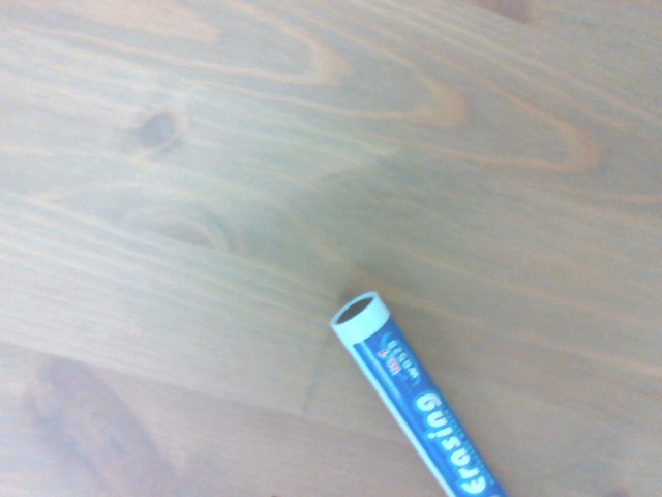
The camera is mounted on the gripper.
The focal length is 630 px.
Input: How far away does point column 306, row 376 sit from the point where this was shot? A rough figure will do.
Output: 20 cm.
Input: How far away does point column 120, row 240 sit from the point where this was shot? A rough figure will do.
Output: 19 cm.
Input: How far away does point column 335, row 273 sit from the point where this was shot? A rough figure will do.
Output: 20 cm.
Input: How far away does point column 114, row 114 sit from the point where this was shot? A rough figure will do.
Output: 19 cm.
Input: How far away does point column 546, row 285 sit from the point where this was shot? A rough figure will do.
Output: 20 cm.
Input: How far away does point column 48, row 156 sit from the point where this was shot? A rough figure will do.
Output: 19 cm.
